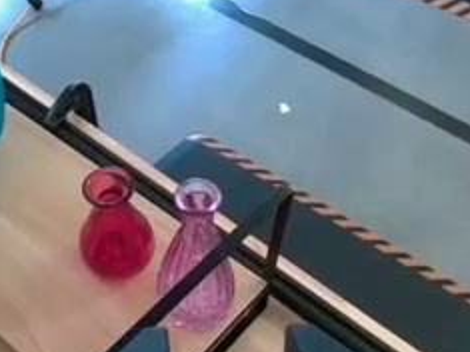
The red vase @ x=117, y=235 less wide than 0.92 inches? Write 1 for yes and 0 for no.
0

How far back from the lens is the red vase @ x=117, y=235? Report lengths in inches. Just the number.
22.2

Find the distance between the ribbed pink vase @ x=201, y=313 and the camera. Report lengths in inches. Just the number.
21.8

